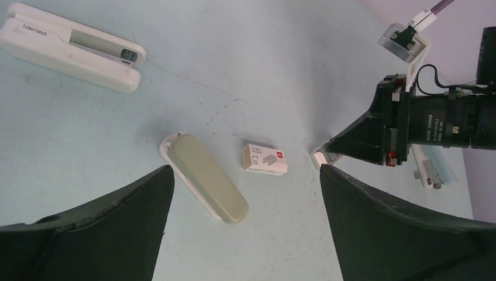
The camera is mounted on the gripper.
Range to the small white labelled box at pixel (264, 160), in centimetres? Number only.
30.3
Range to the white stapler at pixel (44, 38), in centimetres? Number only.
20.4
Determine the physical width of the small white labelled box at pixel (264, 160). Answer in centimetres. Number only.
3.2
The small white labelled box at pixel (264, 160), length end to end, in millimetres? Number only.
58
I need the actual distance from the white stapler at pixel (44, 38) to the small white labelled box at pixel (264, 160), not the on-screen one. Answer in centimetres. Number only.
23.7
